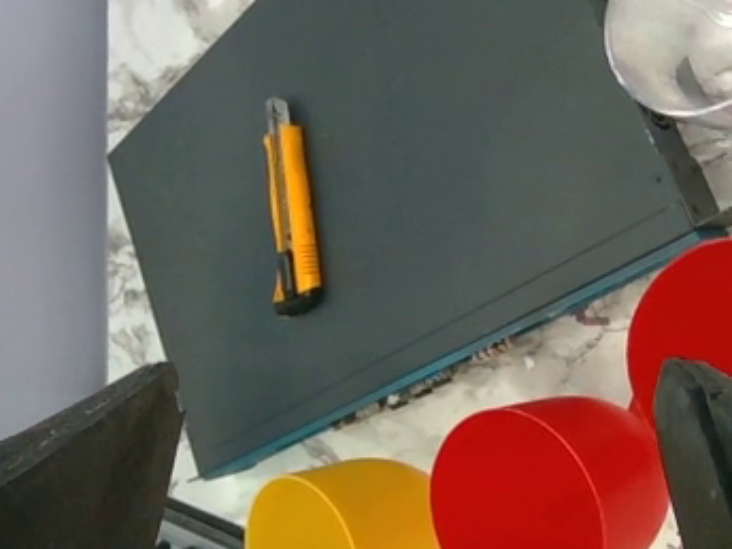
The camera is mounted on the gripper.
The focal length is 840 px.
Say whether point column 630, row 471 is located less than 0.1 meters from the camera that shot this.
No.
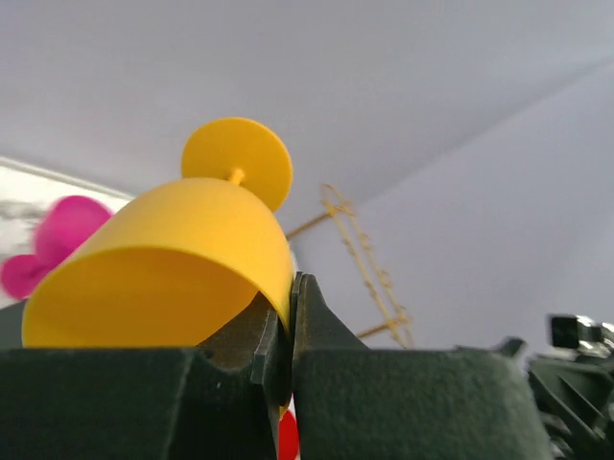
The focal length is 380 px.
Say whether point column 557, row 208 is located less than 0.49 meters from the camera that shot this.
No.
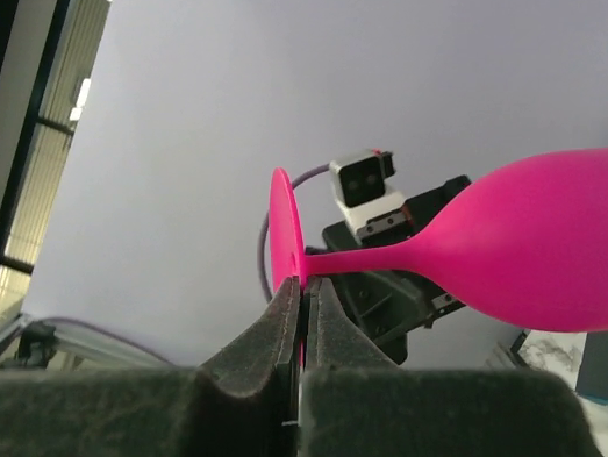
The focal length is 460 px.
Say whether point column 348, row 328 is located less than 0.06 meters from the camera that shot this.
No.
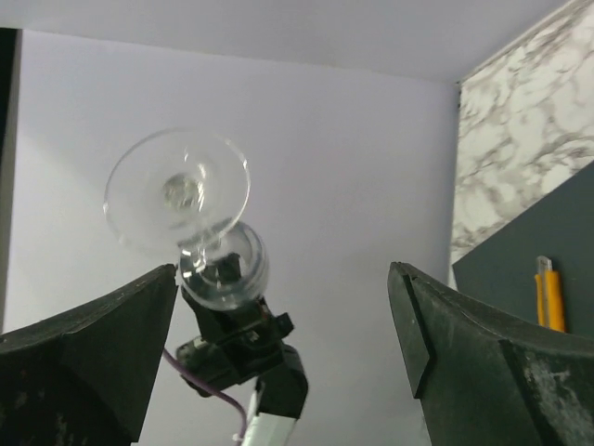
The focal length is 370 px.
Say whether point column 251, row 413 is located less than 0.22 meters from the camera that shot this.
No.
